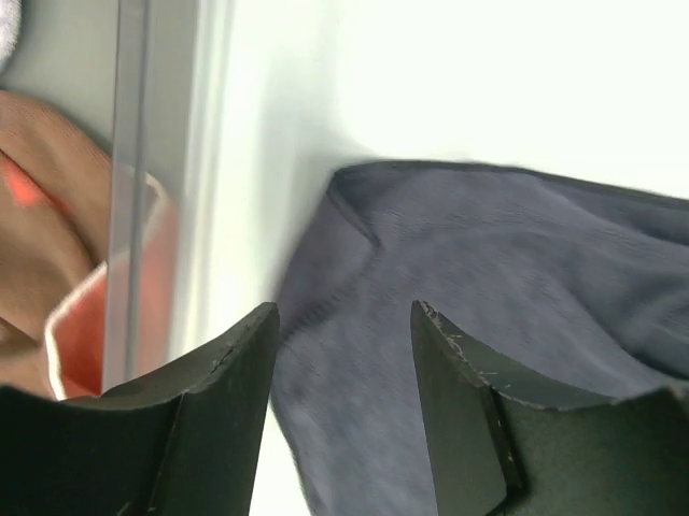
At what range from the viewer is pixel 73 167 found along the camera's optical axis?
21.0 cm

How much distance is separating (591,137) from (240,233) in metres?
0.177

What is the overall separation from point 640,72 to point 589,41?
1.05 inches

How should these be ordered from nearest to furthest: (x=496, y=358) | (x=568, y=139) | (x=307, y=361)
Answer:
(x=496, y=358)
(x=568, y=139)
(x=307, y=361)

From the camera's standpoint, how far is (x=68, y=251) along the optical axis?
0.713ft

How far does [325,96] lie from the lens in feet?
0.657

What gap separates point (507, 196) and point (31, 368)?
0.842 ft

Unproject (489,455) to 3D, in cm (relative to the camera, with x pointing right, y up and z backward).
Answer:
(2.4, -3.3, -7.1)

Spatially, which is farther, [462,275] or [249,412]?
[462,275]

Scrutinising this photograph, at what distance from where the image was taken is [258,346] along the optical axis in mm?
117

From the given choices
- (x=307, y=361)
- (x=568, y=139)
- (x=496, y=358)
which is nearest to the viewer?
(x=496, y=358)

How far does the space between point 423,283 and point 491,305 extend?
3.6 cm

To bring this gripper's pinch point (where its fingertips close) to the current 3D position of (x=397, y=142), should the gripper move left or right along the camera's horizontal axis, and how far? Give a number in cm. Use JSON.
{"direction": "right", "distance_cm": 2.6}

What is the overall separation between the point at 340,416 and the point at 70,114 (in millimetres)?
215

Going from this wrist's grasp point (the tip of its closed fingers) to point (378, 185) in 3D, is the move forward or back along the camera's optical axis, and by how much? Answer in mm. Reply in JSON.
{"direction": "forward", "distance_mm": 57}

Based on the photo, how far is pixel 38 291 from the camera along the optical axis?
0.218 m

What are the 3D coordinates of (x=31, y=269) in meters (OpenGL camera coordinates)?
(-0.165, -0.004, -0.218)

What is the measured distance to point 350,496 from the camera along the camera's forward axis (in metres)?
0.248

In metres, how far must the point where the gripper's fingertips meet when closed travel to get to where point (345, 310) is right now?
0.073

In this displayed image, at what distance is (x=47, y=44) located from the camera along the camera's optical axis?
8.10 inches

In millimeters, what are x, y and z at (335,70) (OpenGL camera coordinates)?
(-6, 90, -197)

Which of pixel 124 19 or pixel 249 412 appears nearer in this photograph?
pixel 249 412

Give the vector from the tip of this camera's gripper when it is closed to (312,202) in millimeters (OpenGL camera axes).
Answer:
(-16, 47, -63)

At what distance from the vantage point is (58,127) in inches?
8.08

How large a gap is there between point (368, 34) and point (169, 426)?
7.39 inches

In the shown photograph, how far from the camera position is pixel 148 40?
0.201 meters

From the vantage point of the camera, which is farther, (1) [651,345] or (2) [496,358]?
(1) [651,345]
